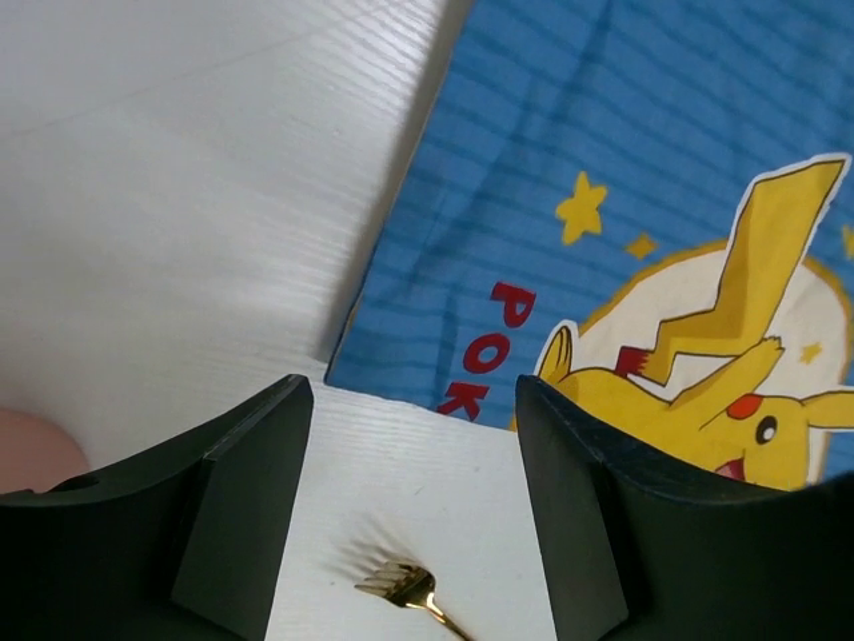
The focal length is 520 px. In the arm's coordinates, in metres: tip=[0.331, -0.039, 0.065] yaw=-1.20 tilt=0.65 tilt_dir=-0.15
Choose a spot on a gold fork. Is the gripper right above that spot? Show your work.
Gold fork: pixel (404, 584)
Spot straight below the gripper: (369, 332)
Error right in the picture ≈ 0.015 m
Error up in the picture ≈ -0.137 m
Picture right, in the arm's axes = (cos(yaw), sin(yaw)) = (cos(-1.20), sin(-1.20)) = (0.362, -0.932)
Picture up, in the arm's axes = (-sin(yaw), cos(yaw)) = (0.932, 0.362)
Move = error right × picture right + error up × picture up = 0.015 × (0.362, -0.932) + (-0.137) × (0.932, 0.362) = (-0.122, -0.064) m
Goal = tip + move = (0.331, -0.039) + (-0.122, -0.064) = (0.209, -0.103) m
Distance to move = √((-0.122)² + (-0.064)²) = 0.138 m
Lined up (within 0.02 m)? 0.138 ≥ 0.02, so no
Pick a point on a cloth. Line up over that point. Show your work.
Cloth: pixel (621, 221)
Spot straight below the gripper: (369, 332)
Error right in the picture ≈ 0.111 m
Error up in the picture ≈ 0.034 m
Picture right, in the arm's axes = (cos(yaw), sin(yaw)) = (cos(-1.20), sin(-1.20)) = (0.362, -0.932)
Picture up, in the arm's axes = (-sin(yaw), cos(yaw)) = (0.932, 0.362)
Move = error right × picture right + error up × picture up = 0.111 × (0.362, -0.932) + 0.034 × (0.932, 0.362) = (0.072, -0.091) m
Goal = tip + move = (0.331, -0.039) + (0.072, -0.091) = (0.403, -0.130) m
Distance to move = √(0.072² + (-0.091)²) = 0.116 m
Lined up already (within 0.02 m)? 0.116 ≥ 0.02, so no
